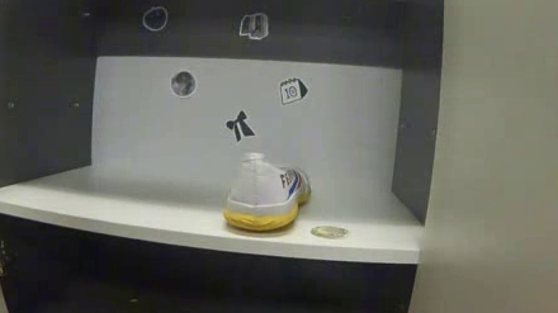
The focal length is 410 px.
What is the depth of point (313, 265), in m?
0.58
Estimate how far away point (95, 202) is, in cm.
42.1
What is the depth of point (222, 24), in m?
0.59
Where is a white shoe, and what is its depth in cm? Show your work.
Position in the image: (270, 190)
Edges: (234, 184), (297, 211)
Span in pixels = √((297 - 234)² + (211 - 184)²) = 69 px
Physical span ≈ 6.7 cm
Distance = focal length · physical span / span in pixels = 410 · 6.7 / 69 = 39.8 cm
